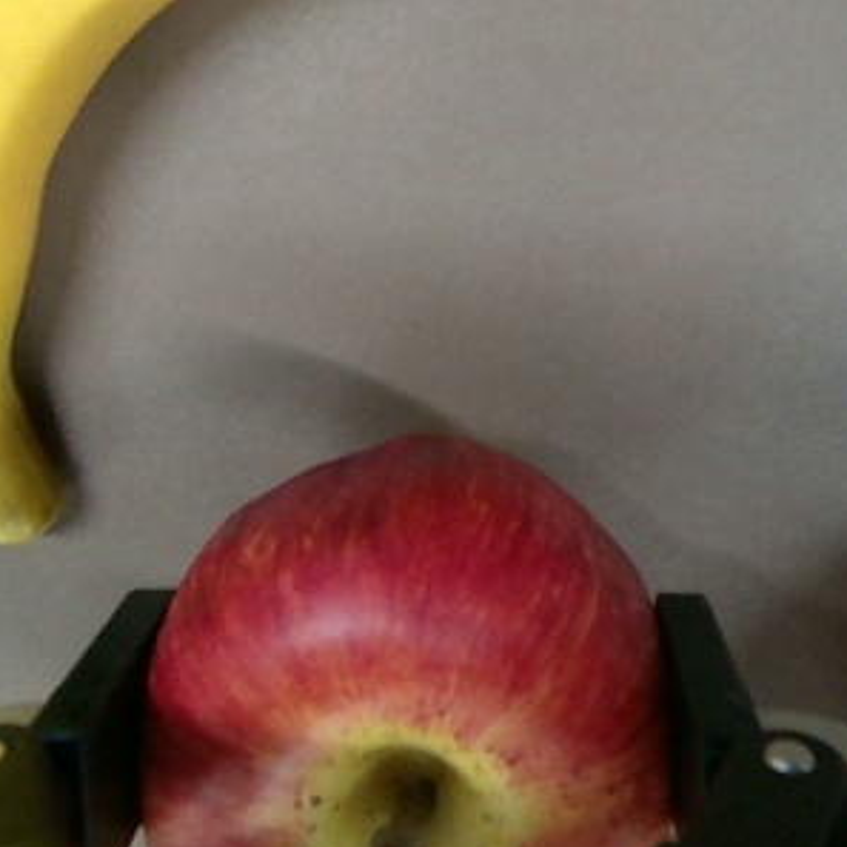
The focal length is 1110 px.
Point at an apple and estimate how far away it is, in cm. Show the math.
Location: (409, 705)
Endpoints: (149, 684), (660, 684)
Apparent span = 660 - 149 = 511 px
True span ≈ 6.2 cm
Depth = focal length * true span / apparent span = 1110 * 6.2 / 511 = 13.5 cm
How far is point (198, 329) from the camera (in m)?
0.185
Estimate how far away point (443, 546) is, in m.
0.131
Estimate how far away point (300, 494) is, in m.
0.143
